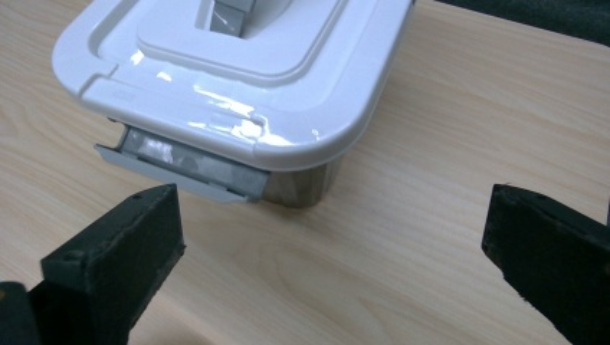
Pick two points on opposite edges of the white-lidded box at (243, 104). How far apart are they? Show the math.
Physical size: about 14.2 cm
Endpoints: (81, 104), (376, 104)
Apparent size = 376 - 81 = 295 px
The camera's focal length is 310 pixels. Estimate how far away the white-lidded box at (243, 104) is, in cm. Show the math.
Distance from the camera = focal length * physical size / apparent size = 310 * 14.2 / 295 = 14.9 cm
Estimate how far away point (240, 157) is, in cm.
13.8
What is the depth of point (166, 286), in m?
0.234
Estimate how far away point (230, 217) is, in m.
0.257
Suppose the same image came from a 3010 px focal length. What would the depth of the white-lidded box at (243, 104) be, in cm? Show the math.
Distance from the camera = focal length * physical size / apparent size = 3010 * 14.2 / 295 = 144.9 cm
